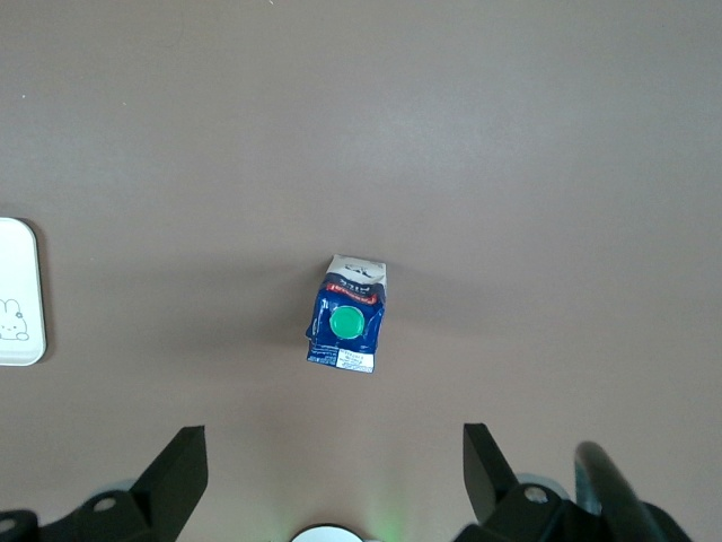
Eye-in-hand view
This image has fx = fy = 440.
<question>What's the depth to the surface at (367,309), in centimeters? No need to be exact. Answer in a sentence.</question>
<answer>Relative to the camera, the surface at (367,309) sits at a depth of 44cm.</answer>
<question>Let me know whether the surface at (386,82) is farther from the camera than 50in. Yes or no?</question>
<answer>No.</answer>
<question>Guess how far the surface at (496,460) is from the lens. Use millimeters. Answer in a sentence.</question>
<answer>The z-distance from the camera to the surface at (496,460) is 121mm.</answer>
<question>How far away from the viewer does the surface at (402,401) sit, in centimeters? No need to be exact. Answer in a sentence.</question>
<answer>Measured from the camera, the surface at (402,401) is 67cm away.</answer>
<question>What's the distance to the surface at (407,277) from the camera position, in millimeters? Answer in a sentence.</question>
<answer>The surface at (407,277) is at a depth of 633mm.</answer>
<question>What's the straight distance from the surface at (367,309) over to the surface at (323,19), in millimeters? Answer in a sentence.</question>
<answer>The direct distance between the surface at (367,309) and the surface at (323,19) works out to 396mm.</answer>
